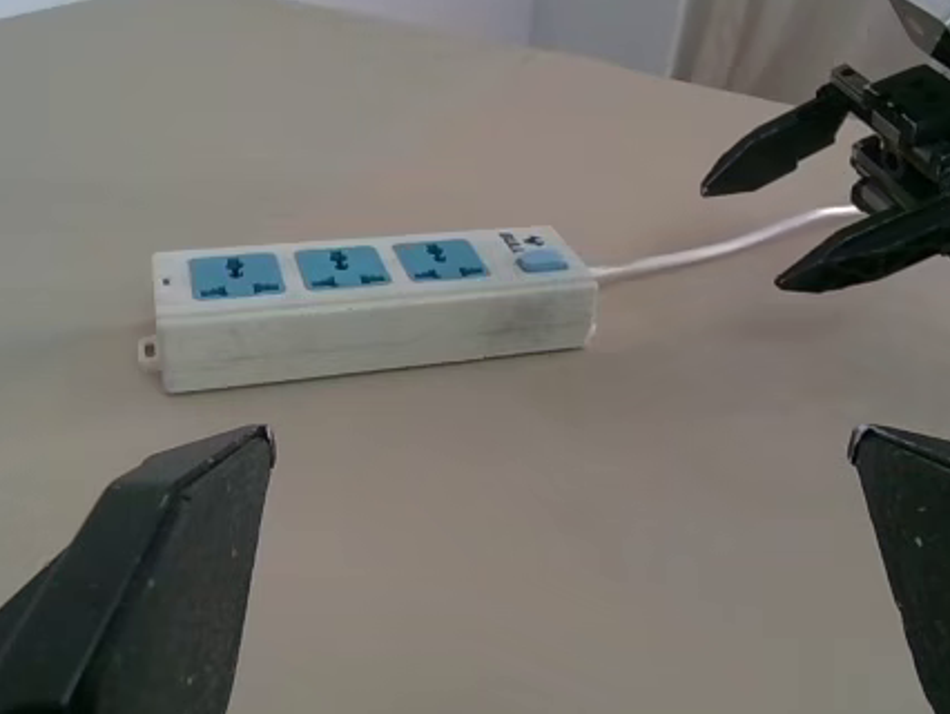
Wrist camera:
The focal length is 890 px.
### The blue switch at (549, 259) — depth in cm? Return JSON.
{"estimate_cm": 38.0}

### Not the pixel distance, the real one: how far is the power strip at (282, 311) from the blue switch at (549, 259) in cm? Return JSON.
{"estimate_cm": 11.7}

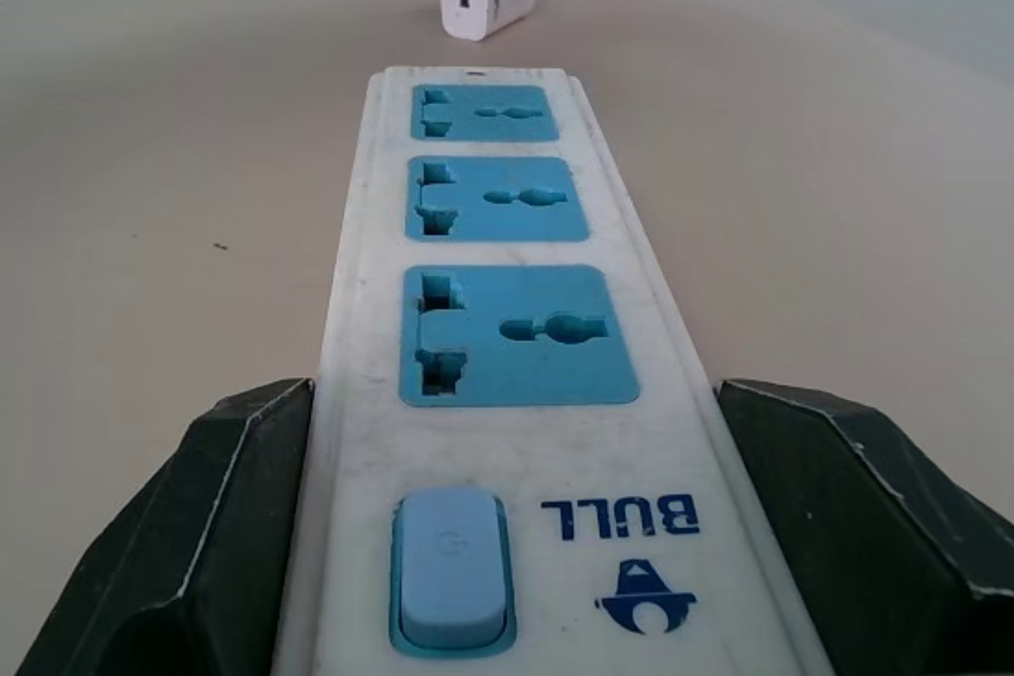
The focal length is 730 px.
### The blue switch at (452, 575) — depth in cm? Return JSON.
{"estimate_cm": 7.3}

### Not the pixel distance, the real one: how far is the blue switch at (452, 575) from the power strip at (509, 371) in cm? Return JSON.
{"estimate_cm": 3.3}

